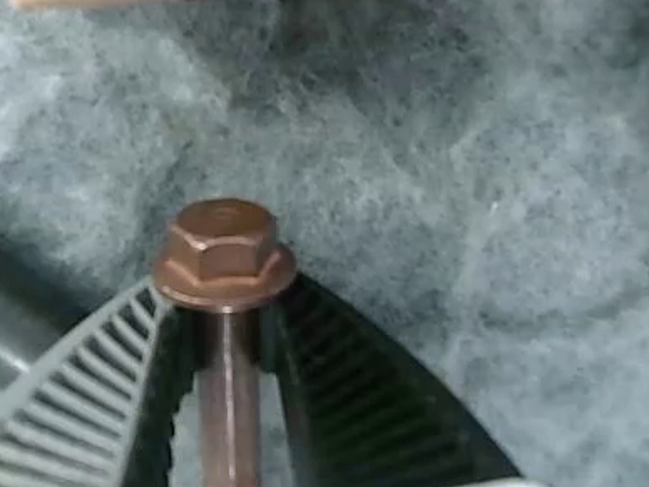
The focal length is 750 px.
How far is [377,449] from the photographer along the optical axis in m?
0.09

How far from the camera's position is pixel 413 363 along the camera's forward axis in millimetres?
102

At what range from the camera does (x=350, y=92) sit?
120 mm

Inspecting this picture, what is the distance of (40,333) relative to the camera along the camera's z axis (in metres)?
0.12

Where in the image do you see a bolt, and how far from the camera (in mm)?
(224, 256), 105 mm

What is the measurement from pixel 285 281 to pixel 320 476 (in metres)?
0.03

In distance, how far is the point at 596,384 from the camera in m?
0.14

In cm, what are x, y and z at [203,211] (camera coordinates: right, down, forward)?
(-1.7, -0.5, 10.7)

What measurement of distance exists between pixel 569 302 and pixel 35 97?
9.6 centimetres

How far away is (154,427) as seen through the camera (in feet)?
0.31

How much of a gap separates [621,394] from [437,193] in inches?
1.99

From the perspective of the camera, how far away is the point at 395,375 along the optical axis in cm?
10.0

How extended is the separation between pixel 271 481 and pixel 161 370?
0.05 meters

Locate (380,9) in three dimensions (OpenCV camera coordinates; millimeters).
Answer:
(9, -37, 117)

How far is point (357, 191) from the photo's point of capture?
0.12 meters
